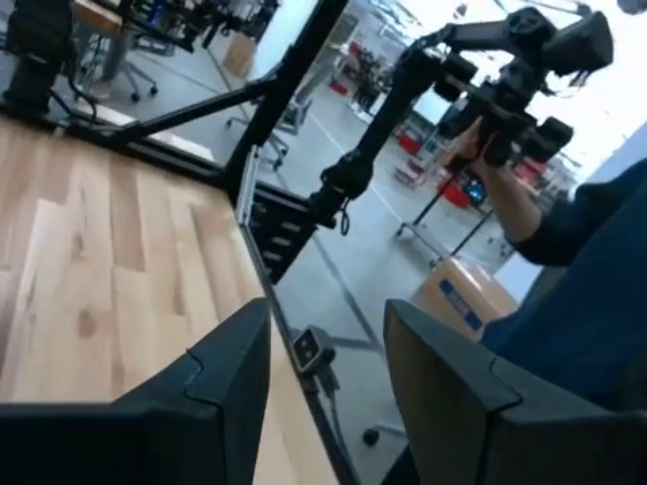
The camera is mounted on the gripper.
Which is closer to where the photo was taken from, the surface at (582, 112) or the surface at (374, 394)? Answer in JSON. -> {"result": "surface at (374, 394)"}
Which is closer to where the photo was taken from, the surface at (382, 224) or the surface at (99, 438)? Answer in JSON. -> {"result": "surface at (99, 438)"}
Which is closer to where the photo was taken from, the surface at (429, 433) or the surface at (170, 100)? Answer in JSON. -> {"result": "surface at (429, 433)"}
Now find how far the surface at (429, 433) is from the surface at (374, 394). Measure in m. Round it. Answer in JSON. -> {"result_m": 2.2}
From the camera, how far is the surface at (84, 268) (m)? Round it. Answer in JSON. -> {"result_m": 0.5}
